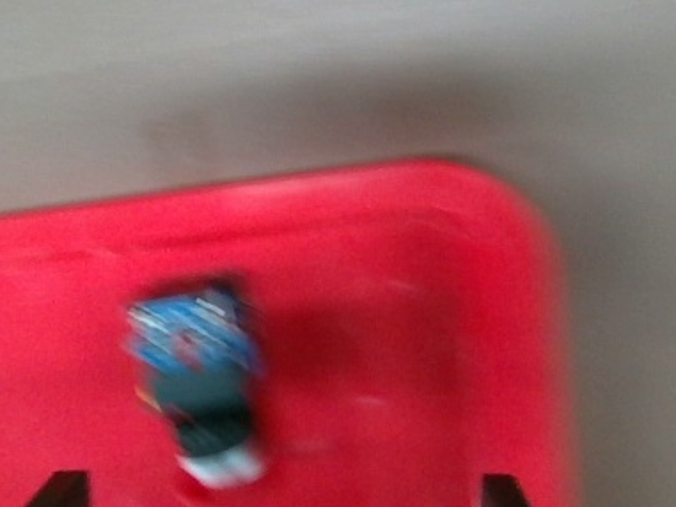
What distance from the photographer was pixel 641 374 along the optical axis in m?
0.246

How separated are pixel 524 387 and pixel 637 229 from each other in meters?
0.065

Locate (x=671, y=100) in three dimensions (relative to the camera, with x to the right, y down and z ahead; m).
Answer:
(0.105, -0.049, 0.216)

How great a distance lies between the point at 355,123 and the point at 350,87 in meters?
0.012

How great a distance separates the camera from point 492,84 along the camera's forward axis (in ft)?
0.719

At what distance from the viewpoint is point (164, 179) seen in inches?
9.39

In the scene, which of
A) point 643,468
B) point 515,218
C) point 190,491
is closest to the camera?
point 515,218

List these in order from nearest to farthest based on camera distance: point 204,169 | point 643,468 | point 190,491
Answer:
point 204,169 < point 643,468 < point 190,491

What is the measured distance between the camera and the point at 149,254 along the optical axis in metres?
0.247

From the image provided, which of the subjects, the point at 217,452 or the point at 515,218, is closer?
the point at 515,218

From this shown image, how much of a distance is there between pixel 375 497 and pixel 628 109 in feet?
0.557

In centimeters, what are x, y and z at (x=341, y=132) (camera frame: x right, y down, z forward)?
(0.1, -4.1, 22.8)

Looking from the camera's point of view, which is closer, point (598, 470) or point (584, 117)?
point (584, 117)

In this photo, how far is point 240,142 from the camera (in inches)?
9.16

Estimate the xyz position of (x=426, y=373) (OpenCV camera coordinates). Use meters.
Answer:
(0.032, 0.043, 0.252)

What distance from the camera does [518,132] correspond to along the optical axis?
0.223 m

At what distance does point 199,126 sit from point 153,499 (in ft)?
0.505

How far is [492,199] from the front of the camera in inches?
8.25

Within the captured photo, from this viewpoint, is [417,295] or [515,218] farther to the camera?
[417,295]

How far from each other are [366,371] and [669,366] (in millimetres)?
107

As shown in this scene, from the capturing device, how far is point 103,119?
0.770 feet

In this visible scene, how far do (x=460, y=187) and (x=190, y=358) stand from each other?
104 mm

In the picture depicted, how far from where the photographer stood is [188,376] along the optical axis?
230 millimetres
